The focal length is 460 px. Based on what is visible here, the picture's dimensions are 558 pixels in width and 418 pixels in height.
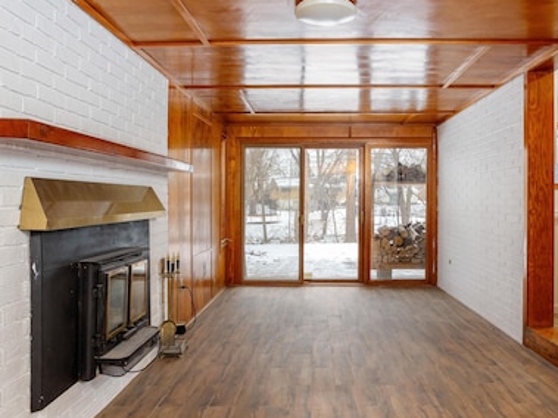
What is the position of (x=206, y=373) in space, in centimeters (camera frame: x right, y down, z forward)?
(-50, 117, 335)

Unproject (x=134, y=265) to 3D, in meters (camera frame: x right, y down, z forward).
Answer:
(-0.87, 0.34, 2.89)

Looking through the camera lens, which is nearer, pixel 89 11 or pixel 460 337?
pixel 89 11

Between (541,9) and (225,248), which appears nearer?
(541,9)

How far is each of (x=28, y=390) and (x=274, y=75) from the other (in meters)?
2.91

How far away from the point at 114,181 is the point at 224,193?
3442mm

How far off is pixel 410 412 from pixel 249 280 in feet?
13.5

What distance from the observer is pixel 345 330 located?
4272 mm

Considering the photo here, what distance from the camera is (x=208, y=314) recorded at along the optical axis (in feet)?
16.5

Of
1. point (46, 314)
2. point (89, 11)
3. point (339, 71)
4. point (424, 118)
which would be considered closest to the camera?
point (46, 314)

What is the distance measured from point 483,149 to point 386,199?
1968 mm

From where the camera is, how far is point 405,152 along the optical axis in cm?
644

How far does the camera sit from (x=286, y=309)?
5.12m

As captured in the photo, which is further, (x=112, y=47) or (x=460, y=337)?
(x=460, y=337)

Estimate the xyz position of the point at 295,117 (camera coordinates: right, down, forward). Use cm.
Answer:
(23, -121, 593)

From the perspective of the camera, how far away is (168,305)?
12.7ft

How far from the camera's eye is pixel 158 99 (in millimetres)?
3734

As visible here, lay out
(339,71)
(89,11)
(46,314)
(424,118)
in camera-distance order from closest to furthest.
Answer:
(46,314), (89,11), (339,71), (424,118)

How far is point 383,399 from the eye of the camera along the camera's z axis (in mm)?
2814

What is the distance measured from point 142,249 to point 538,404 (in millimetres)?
2627

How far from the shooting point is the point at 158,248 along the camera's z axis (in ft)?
11.8

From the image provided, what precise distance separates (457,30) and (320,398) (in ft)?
8.19

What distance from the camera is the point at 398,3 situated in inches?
97.0
